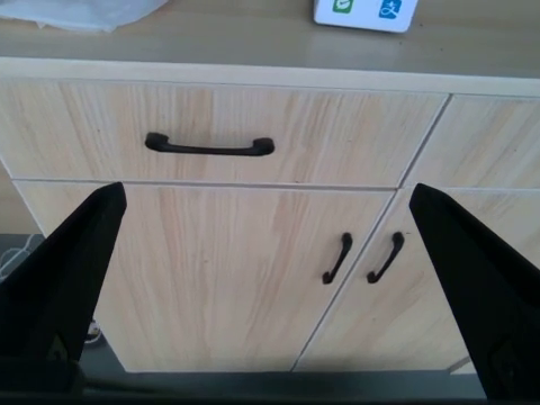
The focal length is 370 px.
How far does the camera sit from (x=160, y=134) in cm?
34.1

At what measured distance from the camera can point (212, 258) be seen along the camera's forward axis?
52.3 cm

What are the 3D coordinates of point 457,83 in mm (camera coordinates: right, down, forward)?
(157, -100, 330)

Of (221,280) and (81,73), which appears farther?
(221,280)

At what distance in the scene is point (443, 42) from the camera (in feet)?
1.19

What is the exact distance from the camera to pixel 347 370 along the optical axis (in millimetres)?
1022

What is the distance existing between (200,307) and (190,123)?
41.1cm

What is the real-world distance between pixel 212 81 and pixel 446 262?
0.24m

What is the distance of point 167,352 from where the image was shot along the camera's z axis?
2.731 feet

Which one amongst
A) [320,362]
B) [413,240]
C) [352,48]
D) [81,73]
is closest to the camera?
[81,73]

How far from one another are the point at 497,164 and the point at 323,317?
42.4 centimetres

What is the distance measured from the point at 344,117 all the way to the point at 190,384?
0.91 meters

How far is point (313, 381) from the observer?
1025mm

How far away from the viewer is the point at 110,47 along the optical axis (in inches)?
11.78

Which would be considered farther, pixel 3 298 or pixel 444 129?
pixel 444 129

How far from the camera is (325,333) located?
30.90 inches

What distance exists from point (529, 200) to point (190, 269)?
44.3cm

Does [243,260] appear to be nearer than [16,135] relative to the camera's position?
No

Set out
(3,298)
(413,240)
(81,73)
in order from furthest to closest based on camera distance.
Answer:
(413,240) → (81,73) → (3,298)

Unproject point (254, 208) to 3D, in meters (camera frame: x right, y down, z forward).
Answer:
(-0.018, 0.008, 0.441)

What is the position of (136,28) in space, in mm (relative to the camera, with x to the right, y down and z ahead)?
(-117, -152, 324)

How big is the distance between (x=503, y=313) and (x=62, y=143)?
364mm

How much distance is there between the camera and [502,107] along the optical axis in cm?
35.4
